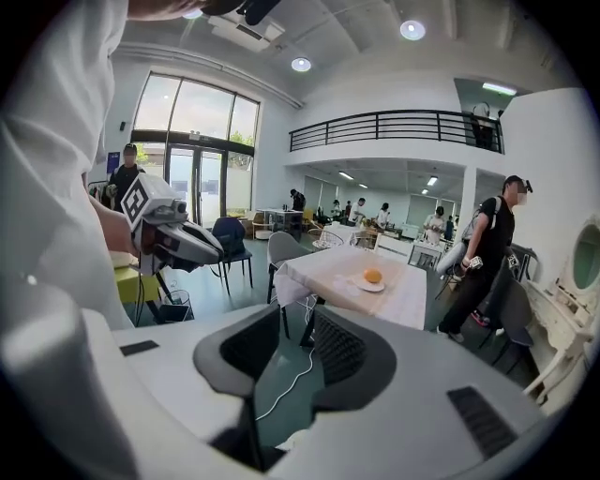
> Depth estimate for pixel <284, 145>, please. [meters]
4.74
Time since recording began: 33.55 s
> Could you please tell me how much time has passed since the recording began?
33.55 seconds
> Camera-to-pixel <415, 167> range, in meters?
3.01
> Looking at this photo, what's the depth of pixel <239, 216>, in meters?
4.55
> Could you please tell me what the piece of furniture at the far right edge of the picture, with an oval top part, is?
It appears to be a white dressing table with an oval mirror.
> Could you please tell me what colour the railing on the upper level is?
The railing on the upper level is black.
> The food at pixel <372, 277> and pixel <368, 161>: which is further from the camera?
pixel <368, 161>
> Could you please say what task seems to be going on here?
Someone seems to be using hand-held grippers to record a demonstration near a table, though the exact task isn't clear.
